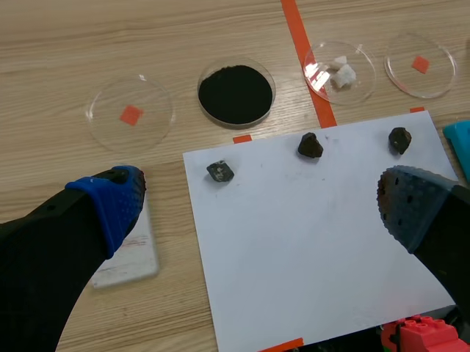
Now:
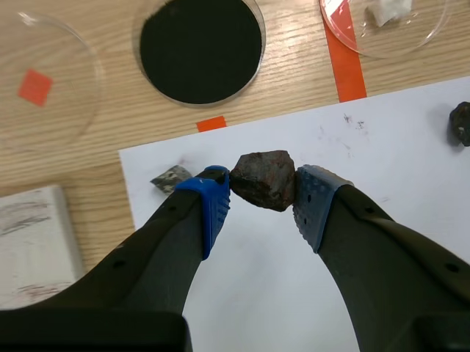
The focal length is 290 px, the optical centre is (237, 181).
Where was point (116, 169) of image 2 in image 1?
[179, 165]
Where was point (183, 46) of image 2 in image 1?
[225, 95]
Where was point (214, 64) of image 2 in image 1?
[243, 104]
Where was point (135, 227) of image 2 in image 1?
[191, 203]
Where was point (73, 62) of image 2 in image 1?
[156, 102]
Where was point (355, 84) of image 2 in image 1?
[329, 118]
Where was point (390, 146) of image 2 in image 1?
[355, 154]
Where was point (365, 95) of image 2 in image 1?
[336, 125]
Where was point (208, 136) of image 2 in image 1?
[240, 145]
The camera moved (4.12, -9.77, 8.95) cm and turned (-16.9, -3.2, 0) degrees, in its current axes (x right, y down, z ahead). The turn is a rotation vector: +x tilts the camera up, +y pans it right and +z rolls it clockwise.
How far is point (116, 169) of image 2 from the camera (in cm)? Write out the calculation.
Same point in image 1: (179, 165)
Lens distortion: small
Corrected for the turn = (179, 165) rotated by (16.9, 3.2, 0) degrees = (193, 76)
Disparity in y = 76 - 169 = -93 px
Pixels from centre = 76 - 181 = -105 px
Depth = (focal length × move down - pixels from centre × move ahead) / disparity = (290 × (-9.77) - (-105) × 8.95) / (-93) = (-2833.3 - (-939.75)) / (-93) = -1893.55 / (-93) = 20.4 cm
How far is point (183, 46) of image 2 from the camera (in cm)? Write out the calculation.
Same point in image 1: (225, 95)
Lens distortion: small
Corrected for the turn = (225, 95) rotated by (16.9, 3.2, 0) degrees = (241, -10)
Disparity in x = 241 - 183 = 58 px
Pixels from centre = 241 - 237 = 4 px
Depth = (focal length × move right - pixels from centre × move ahead) / disparity = (290 × 4.12 - 4 × 8.95) / 58 = (1194.8 - 35.8) / 58 = 1159 / 58 = 20.0 cm
